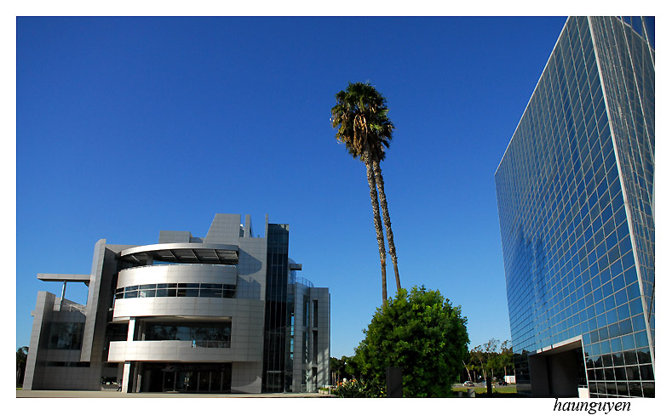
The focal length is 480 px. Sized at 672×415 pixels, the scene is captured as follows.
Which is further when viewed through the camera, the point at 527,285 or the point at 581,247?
the point at 527,285

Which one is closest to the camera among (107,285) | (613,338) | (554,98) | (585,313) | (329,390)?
(613,338)

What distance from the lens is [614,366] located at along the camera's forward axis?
26.7 m

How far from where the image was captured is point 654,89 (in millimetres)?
23688

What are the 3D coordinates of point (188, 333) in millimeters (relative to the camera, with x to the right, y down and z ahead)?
(-16473, 14140, 53406)

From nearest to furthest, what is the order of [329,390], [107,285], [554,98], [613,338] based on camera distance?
[613,338] → [554,98] → [329,390] → [107,285]

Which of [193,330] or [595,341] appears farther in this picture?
[193,330]

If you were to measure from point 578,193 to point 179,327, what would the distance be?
4240cm

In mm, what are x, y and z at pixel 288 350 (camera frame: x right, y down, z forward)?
(-5267, 15847, 52750)

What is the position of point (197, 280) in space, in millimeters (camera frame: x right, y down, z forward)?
(-14567, 7641, 50125)

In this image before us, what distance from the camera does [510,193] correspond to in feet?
208

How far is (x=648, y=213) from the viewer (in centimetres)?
2470

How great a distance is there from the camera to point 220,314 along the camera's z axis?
49.8 m

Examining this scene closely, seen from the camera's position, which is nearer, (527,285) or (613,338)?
(613,338)

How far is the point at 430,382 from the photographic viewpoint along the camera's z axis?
30031 millimetres

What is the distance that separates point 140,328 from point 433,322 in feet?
114

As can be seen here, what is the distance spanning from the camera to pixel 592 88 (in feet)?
97.4

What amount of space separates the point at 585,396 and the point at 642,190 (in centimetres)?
1524

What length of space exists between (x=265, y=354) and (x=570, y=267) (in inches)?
1255

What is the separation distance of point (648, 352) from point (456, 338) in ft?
38.2

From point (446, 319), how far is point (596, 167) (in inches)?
525

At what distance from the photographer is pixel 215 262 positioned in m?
58.0

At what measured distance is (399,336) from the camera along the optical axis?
3030cm
